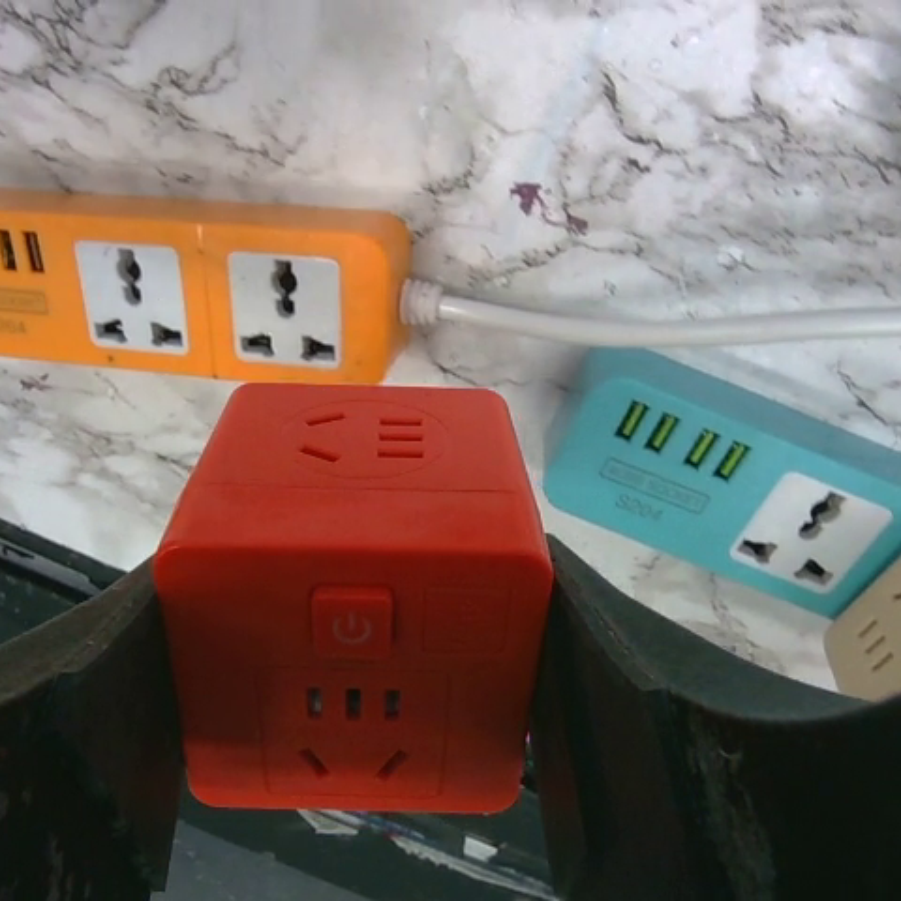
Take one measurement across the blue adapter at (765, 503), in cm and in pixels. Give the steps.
Actual size ≈ 5.4 cm
Opposite edges: (735, 578), (802, 415)
Size in pixels = √((802 - 735)² + (578 - 415)²) = 176 px
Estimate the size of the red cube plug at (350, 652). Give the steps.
Actual size ≈ 7.8 cm
Opposite edges: (347, 807), (357, 387)
Size in pixels = √((357 - 347)² + (807 - 387)²) = 420 px
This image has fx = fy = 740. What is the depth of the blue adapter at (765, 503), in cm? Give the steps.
Depth = focal length · actual size / size in pixels = 740 · 5.4 / 176 = 22.7 cm
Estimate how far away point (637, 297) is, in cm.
22.6
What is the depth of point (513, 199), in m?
0.220
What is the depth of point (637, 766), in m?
0.079
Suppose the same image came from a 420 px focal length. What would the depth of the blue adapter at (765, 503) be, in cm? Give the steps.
Depth = focal length · actual size / size in pixels = 420 · 5.4 / 176 = 12.9 cm
